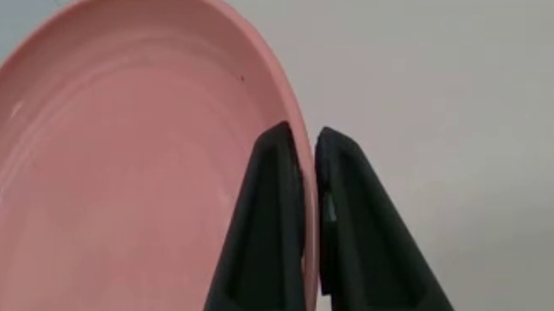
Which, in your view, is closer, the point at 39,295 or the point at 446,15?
the point at 39,295

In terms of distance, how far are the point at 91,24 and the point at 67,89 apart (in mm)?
24

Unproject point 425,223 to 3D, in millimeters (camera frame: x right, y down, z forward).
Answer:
(81, 38, 303)

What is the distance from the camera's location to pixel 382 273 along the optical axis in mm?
84

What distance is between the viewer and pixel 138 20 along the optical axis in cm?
16.0

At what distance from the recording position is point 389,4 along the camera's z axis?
19.46 inches

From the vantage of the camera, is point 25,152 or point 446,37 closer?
point 25,152

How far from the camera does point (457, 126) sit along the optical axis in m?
0.347

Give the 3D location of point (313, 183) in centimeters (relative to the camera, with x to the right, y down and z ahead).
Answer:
(0.7, 0.5, 10.6)

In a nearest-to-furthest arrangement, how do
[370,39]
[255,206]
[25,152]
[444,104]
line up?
[255,206] → [25,152] → [444,104] → [370,39]

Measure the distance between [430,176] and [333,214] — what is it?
0.246 m

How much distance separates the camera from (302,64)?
49.2 cm

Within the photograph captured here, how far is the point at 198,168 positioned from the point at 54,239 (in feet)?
0.185

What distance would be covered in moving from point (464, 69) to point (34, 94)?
29.5 centimetres

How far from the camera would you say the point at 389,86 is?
16.16 inches

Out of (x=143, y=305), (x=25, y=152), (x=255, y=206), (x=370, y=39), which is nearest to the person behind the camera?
(x=255, y=206)

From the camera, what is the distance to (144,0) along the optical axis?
15.5 cm

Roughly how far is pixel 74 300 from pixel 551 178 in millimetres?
242

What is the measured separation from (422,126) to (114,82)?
24.2 centimetres

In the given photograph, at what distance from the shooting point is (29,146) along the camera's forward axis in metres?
0.179

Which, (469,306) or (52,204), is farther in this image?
(469,306)

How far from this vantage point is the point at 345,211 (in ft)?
0.308

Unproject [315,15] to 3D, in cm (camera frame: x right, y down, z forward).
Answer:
(3.7, -13.8, 54.4)
